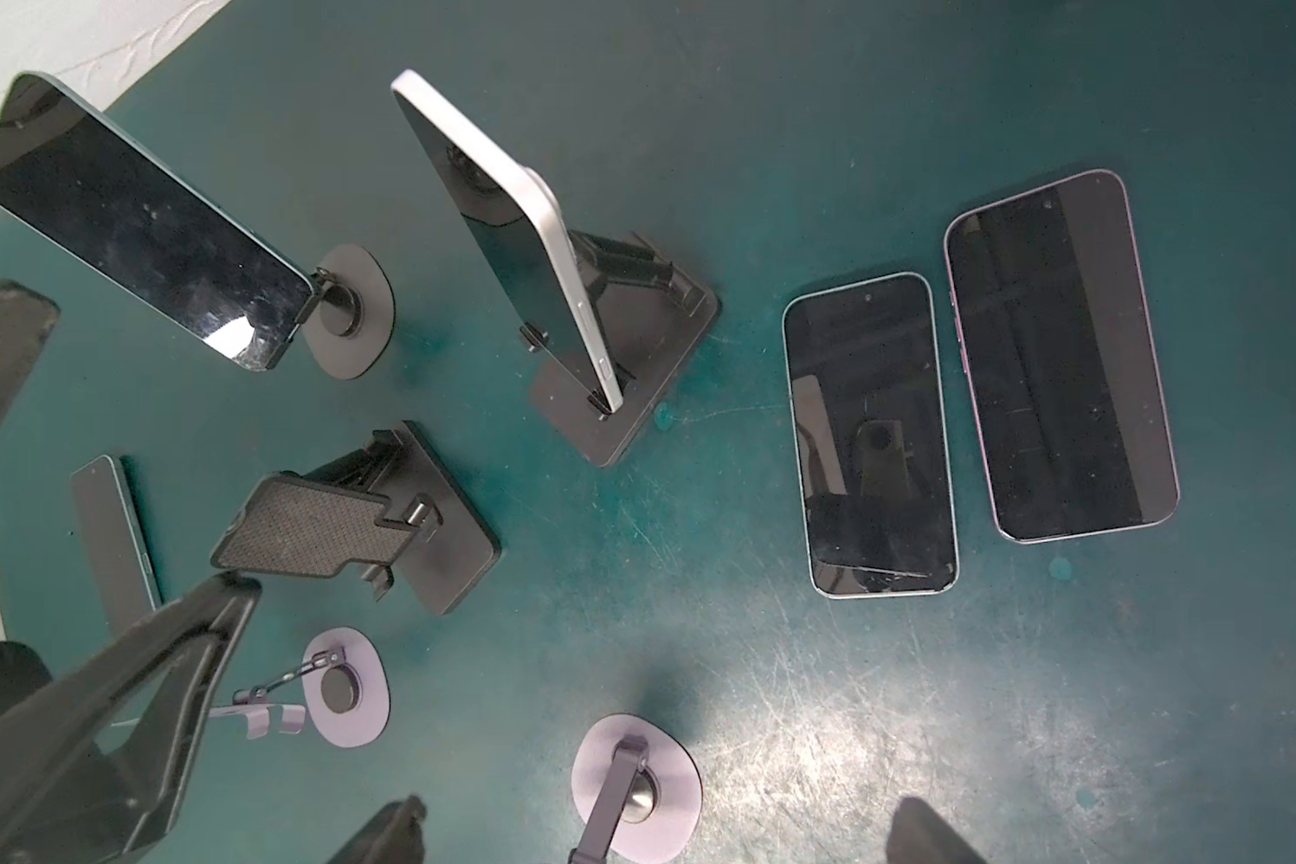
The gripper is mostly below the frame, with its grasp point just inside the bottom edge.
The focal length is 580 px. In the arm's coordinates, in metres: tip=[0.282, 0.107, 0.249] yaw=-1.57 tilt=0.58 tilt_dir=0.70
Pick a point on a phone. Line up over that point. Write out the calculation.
Phone: pixel (859, 333)
Where the gripper would land: (818, 585)
Error right in the image ≈ 0.019 m
Error up in the image ≈ 0.121 m
Image right, in the arm's axes = (cos(yaw), sin(yaw)) = (cos(-1.57), sin(-1.57)) = (0.001, -1.000)
Image up, in the arm's axes = (-sin(yaw), cos(yaw)) = (1.000, 0.001)
Move = error right · image right + error up · image up = 0.019 · (0.001, -1.000) + 0.121 · (1.000, 0.001) = (0.121, -0.019) m
Target = tip + move = (0.282, 0.107) + (0.121, -0.019) = (0.403, 0.088) m
Distance to move = √(0.121² + (-0.019)²) = 0.122 m
Lined up before moving (within 0.02 m)? 0.122 ≥ 0.02, so no
